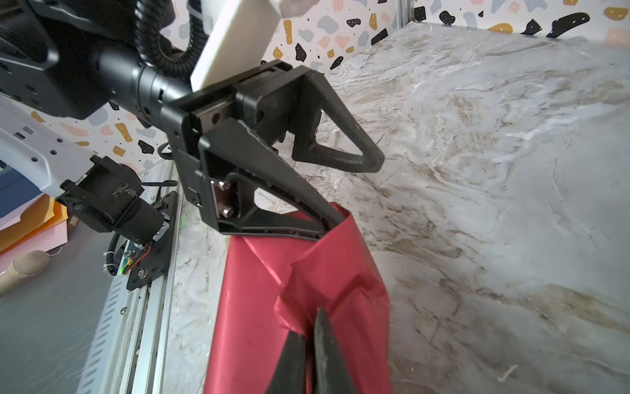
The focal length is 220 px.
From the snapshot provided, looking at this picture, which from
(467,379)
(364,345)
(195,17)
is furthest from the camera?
(467,379)

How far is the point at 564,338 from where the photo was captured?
0.525ft

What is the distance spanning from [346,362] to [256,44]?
15.0 centimetres

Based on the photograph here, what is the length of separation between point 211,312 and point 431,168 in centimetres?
33.3

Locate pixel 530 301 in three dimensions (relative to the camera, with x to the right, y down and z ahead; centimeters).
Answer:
(17.9, 8.2, 17.9)

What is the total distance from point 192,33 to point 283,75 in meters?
0.055

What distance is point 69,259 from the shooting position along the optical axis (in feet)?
1.584

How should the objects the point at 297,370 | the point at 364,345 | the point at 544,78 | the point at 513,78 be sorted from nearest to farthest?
the point at 297,370, the point at 364,345, the point at 544,78, the point at 513,78

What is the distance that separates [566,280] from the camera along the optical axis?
178 millimetres

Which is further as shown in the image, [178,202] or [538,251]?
[178,202]

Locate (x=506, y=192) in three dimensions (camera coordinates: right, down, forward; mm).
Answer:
(211, -2, 238)

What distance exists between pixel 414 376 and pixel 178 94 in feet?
0.837

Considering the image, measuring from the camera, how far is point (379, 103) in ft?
1.393

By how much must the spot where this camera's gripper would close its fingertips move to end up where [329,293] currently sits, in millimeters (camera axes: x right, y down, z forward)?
(10, -9, 3)

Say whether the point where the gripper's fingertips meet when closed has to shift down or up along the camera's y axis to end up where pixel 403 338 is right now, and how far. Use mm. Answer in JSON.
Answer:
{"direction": "down", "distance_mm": 68}

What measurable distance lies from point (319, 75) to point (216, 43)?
0.078 metres

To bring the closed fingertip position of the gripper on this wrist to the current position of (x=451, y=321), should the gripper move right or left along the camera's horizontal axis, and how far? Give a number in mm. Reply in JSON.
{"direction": "right", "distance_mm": 122}

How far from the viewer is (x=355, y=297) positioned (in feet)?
0.328

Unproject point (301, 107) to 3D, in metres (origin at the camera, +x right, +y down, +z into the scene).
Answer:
(-0.007, -0.061, 0.166)

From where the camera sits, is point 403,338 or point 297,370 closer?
point 297,370

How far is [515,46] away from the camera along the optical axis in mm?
383

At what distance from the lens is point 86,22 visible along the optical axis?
0.117 m

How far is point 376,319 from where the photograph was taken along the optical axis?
0.099 metres

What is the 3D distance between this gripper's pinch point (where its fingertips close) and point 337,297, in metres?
0.016

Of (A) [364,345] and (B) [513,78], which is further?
(B) [513,78]

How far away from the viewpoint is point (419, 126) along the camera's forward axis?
347 mm

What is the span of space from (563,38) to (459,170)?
0.351 meters
